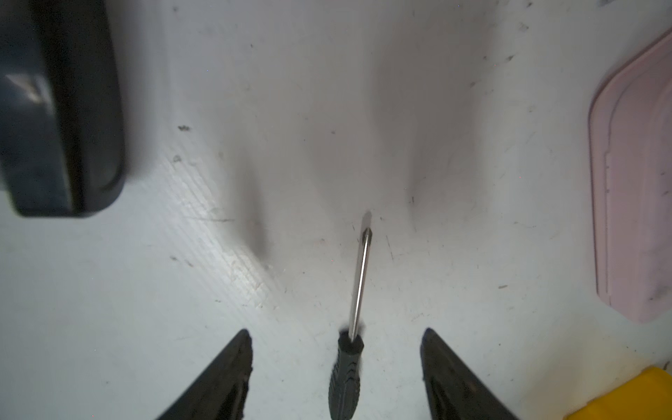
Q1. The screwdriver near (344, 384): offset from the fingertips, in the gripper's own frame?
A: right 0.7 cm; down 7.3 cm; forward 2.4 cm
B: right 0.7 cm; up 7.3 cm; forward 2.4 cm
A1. A: right 0.7 cm; down 7.3 cm; forward 2.4 cm

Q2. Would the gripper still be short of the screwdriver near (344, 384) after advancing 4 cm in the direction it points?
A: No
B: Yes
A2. A: No

